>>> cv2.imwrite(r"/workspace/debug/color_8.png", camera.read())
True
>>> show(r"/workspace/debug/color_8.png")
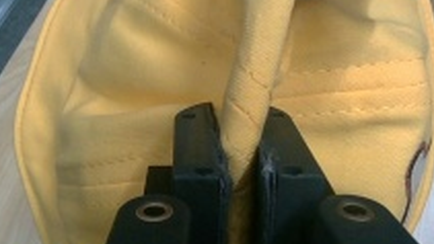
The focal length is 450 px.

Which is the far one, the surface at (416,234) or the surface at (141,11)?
the surface at (416,234)
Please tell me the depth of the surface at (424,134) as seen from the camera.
13.6 centimeters
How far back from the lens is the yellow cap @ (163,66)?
14.4 centimeters
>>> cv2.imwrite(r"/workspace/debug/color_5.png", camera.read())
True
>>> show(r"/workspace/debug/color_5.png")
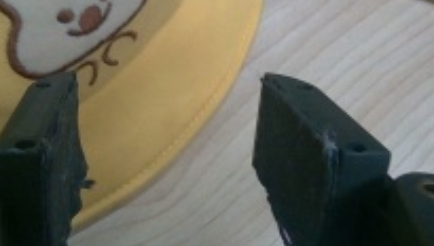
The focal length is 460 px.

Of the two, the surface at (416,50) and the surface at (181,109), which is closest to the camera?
the surface at (181,109)
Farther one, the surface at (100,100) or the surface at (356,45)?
the surface at (356,45)
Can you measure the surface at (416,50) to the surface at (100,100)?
13.8 centimeters
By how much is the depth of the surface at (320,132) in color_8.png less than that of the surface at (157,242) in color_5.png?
3.1 centimeters
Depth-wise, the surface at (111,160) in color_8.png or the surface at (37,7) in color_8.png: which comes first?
the surface at (111,160) in color_8.png
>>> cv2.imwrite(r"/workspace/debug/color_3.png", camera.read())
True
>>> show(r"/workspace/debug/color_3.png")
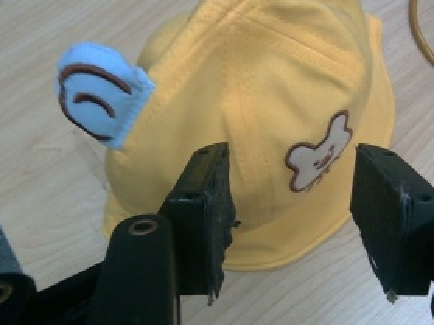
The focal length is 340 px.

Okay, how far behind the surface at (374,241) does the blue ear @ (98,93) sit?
5.5 centimeters
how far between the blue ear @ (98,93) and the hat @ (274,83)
7.5 centimeters
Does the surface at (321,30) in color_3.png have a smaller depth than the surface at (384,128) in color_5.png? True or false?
true
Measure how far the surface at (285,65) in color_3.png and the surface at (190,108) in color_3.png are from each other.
4.8 centimeters
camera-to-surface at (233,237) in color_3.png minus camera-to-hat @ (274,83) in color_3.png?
5.4 centimeters
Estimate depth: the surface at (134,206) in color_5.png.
16.4 centimeters
